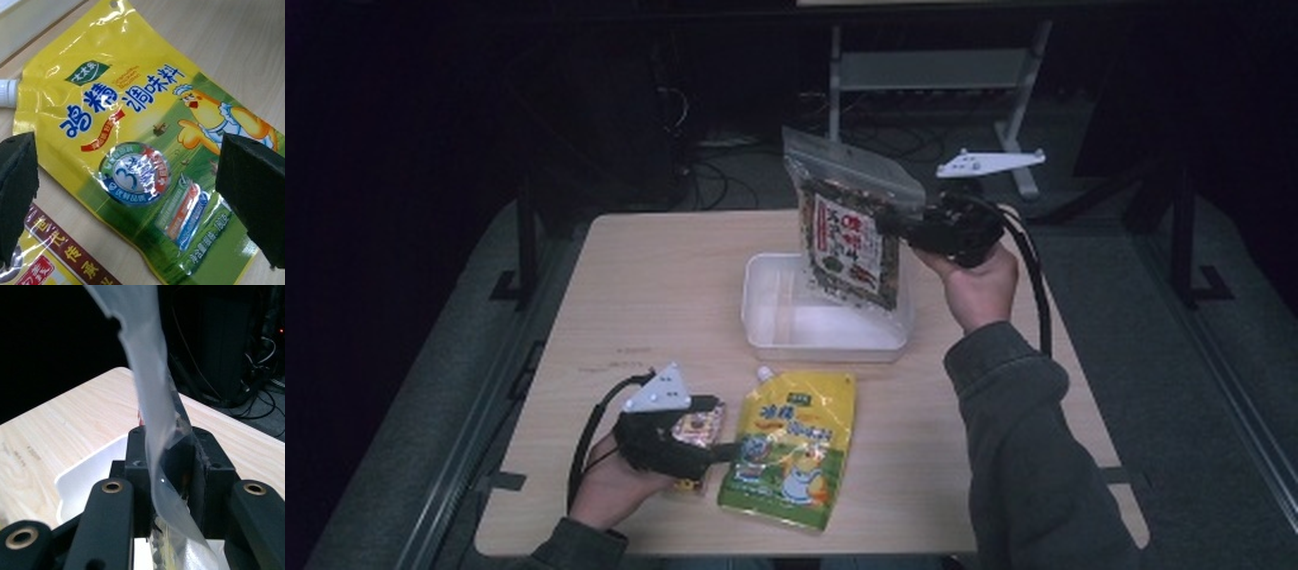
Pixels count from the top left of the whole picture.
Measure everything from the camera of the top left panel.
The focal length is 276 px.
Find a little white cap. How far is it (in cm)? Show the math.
Location: (0, 94)
Endpoints: (0, 107), (2, 79)
Apparent size = √((2 − 0)² + (107 − 79)²) = 28 px
True size ≈ 2.0 cm
Depth = focal length × true size / apparent size = 276 × 2.0 / 28 = 19.7 cm
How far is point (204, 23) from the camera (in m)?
0.288
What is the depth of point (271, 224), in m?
0.073
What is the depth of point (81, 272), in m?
0.129
